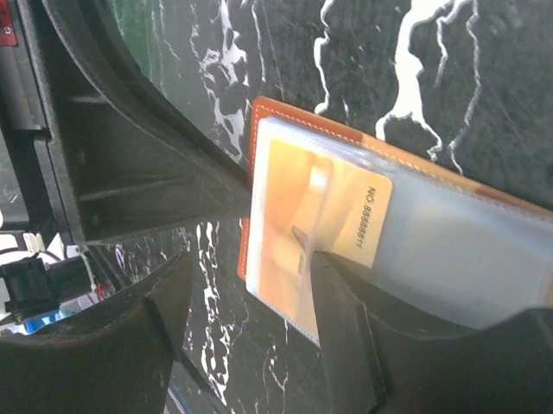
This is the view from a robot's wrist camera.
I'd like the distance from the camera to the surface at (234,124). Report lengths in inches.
8 inches

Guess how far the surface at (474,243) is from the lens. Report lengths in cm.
11 centimetres

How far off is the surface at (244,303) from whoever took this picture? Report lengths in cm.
24 centimetres

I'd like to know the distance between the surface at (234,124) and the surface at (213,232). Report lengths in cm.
8 centimetres

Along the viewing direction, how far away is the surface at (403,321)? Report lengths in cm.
8 centimetres

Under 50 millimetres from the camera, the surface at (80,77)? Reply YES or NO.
NO

